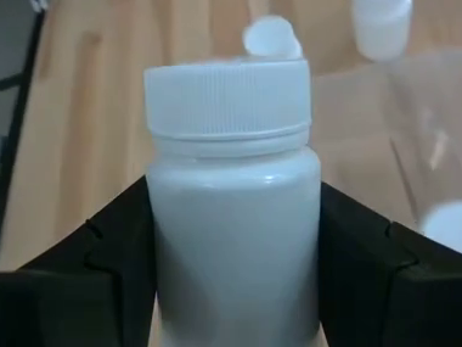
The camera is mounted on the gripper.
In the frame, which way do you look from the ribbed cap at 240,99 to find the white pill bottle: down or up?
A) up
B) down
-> B
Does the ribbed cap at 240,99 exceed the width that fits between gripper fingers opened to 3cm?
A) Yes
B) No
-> B
